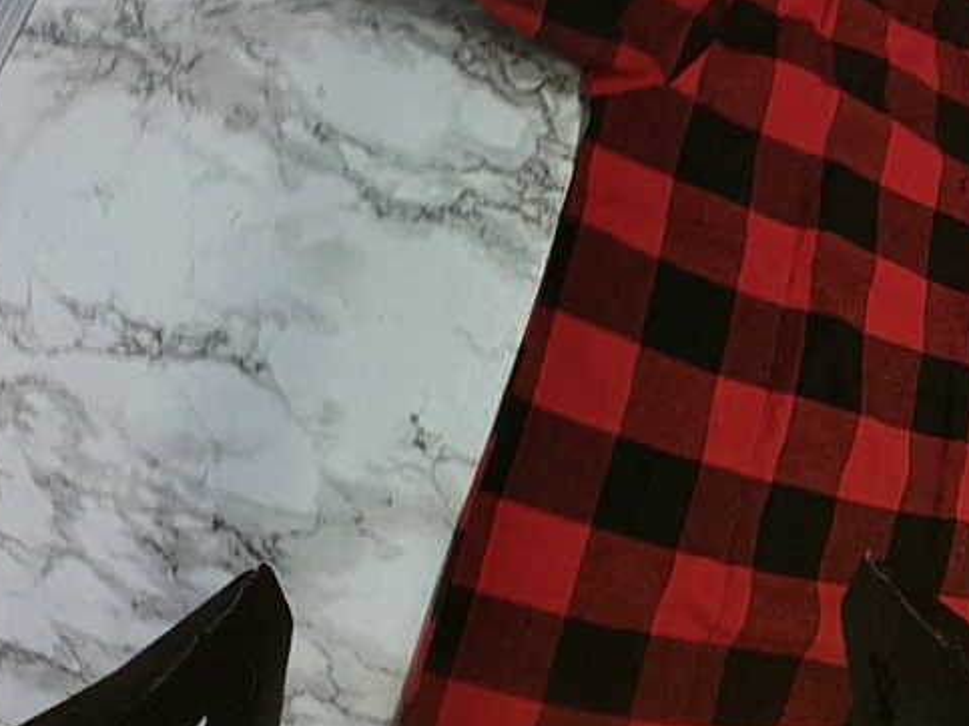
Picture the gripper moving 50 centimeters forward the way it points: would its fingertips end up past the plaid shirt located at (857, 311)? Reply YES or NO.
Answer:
YES
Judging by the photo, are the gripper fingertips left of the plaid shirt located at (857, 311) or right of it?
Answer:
left
